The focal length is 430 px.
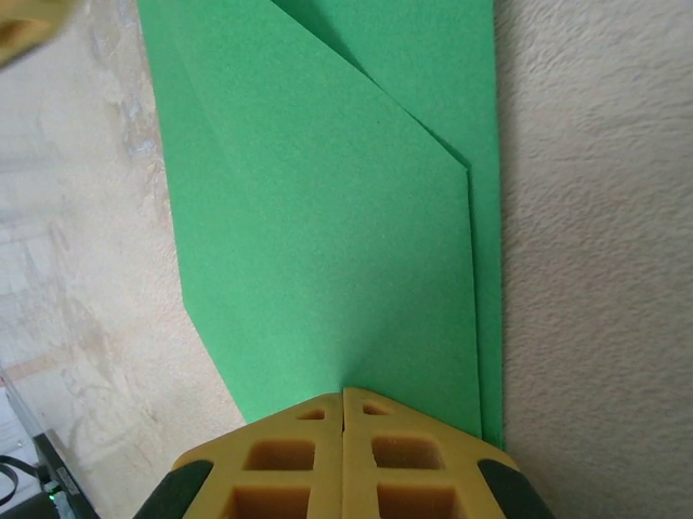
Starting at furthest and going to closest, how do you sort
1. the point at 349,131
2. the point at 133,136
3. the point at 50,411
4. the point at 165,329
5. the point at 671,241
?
1. the point at 50,411
2. the point at 165,329
3. the point at 133,136
4. the point at 349,131
5. the point at 671,241

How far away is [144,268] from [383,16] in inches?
4.95

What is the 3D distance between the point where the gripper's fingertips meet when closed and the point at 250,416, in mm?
44

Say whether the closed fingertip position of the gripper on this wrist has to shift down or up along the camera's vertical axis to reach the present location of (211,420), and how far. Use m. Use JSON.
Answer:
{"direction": "down", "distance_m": 0.023}

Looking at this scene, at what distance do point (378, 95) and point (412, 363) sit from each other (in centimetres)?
4.6

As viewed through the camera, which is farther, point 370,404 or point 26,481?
point 26,481

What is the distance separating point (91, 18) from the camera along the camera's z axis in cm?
13.1

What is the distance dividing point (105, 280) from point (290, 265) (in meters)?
0.13

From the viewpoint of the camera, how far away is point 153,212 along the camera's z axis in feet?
0.45

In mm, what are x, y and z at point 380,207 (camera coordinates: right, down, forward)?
(6, -8, 72)

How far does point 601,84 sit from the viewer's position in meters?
0.05

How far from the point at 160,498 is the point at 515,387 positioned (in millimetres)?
53

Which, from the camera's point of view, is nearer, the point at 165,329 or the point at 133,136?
the point at 133,136

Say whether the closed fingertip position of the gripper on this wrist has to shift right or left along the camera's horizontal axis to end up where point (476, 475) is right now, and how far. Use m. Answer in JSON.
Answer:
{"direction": "right", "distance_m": 0.018}

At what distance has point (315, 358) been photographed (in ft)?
0.31

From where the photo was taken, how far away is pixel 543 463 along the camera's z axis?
6.6 centimetres

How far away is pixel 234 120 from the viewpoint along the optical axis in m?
0.09

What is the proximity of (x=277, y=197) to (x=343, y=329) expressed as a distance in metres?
0.03

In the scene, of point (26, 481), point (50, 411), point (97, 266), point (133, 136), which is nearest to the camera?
point (133, 136)

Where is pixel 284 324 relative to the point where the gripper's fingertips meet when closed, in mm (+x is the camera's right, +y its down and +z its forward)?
(-15, -18, 7)

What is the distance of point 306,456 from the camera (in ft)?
0.24

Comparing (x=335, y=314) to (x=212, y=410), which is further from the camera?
(x=212, y=410)

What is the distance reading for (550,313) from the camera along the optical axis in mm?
60

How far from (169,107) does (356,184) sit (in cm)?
6.6

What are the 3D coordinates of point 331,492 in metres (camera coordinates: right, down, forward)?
(-0.002, 0.031, 0.056)

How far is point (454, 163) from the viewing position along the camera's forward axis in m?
0.06

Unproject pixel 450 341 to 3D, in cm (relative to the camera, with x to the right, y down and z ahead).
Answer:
(1.7, 1.4, 7.0)
